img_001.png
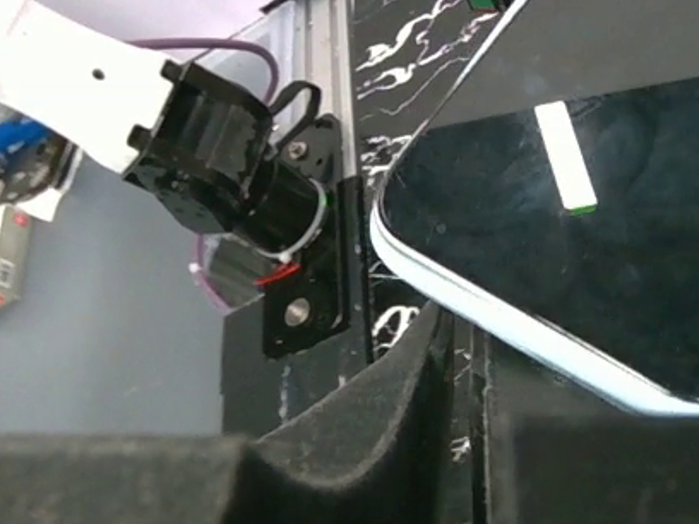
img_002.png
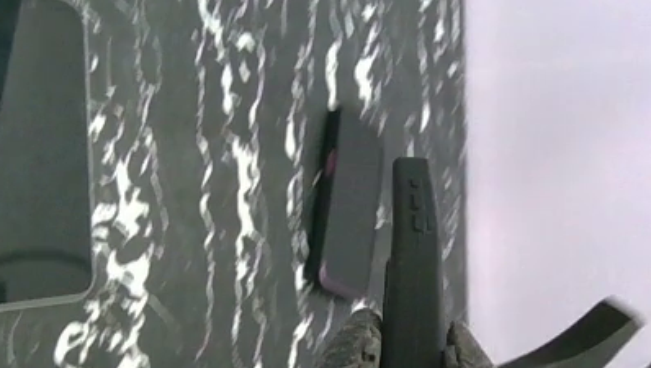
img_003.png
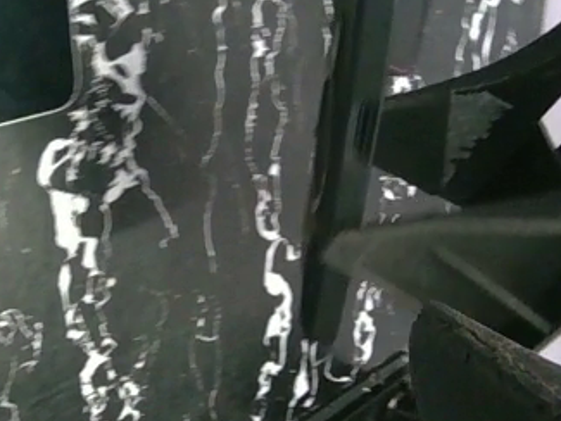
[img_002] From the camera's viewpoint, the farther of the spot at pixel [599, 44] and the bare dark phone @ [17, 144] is the spot at pixel [599, 44].
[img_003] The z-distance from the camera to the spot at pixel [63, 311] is 315 mm.
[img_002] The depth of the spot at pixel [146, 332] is 402 mm.
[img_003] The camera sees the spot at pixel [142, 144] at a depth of 333 mm.
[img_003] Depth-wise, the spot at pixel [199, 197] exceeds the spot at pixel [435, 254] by 119 mm.
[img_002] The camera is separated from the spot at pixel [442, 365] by 117 mm.
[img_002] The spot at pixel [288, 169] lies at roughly 526 mm from the camera.
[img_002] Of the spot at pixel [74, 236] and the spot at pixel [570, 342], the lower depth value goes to the spot at pixel [570, 342].
